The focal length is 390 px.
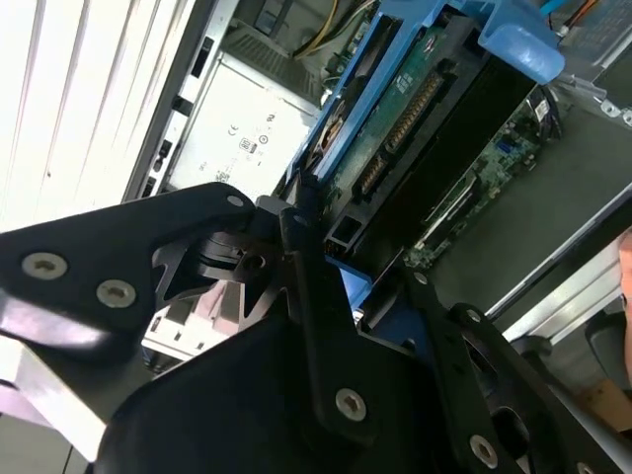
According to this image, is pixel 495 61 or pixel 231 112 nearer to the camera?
pixel 495 61

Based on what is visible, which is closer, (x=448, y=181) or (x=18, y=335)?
(x=18, y=335)

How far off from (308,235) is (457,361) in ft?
0.159

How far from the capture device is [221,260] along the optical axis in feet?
0.364

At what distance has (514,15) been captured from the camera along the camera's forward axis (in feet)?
0.300

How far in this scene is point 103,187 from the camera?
1.613 feet

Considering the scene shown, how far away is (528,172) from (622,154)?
11.0cm

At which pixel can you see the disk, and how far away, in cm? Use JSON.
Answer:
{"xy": [415, 110], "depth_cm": 10.9}

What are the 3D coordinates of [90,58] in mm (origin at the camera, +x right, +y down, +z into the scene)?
(-237, -187, 411)

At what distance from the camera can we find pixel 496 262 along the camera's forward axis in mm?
403

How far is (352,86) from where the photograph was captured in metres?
0.167

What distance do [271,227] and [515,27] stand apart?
80mm

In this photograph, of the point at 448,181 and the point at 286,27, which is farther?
the point at 286,27

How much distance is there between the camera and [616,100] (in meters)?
0.282

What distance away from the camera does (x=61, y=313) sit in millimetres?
60

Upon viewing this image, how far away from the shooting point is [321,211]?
0.135 metres

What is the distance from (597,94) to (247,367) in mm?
340

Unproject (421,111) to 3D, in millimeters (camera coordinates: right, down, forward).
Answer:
(30, -34, 108)
